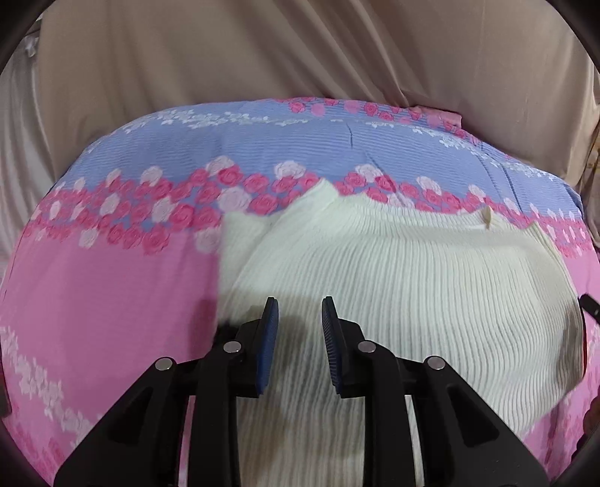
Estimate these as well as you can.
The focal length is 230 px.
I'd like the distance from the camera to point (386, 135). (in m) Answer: 0.315 metres.
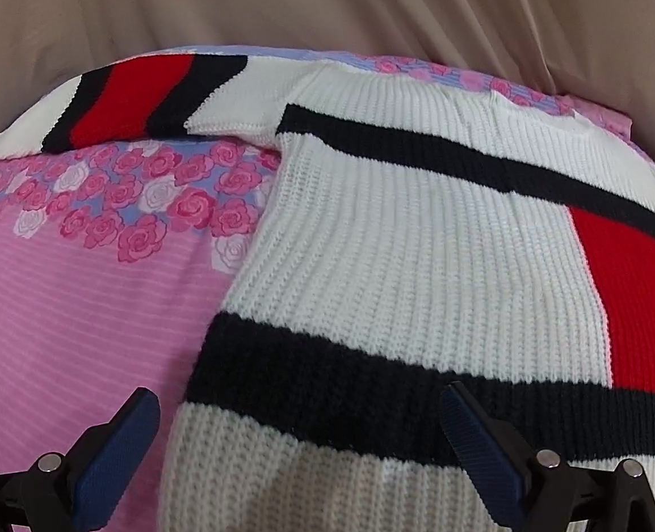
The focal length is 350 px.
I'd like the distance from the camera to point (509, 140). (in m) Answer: 0.266 metres.
